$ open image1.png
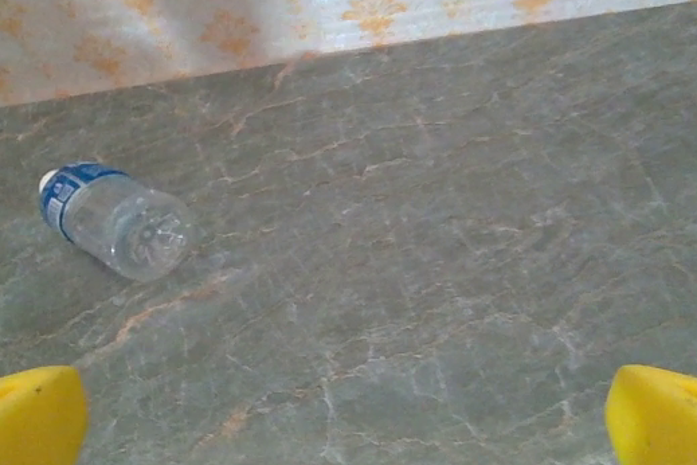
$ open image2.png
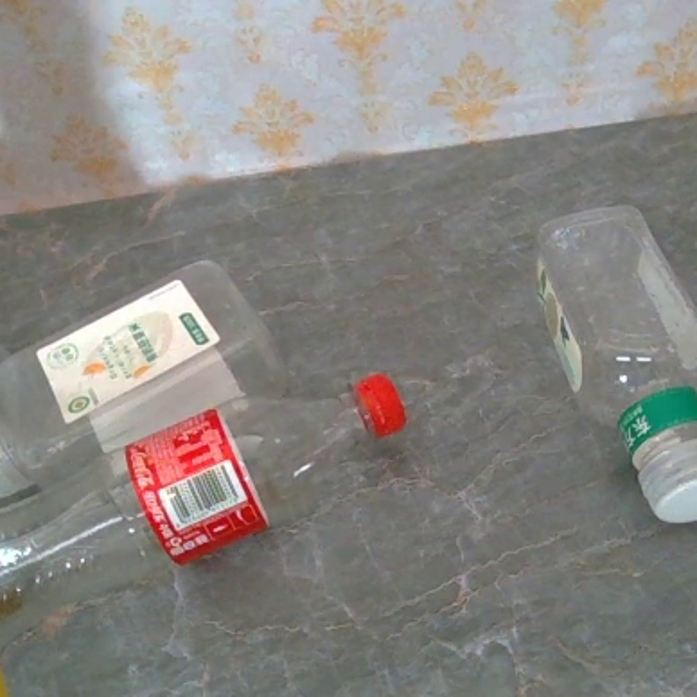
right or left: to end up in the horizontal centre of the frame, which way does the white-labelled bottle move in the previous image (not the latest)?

Right.

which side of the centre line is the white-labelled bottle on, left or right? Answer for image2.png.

Right.

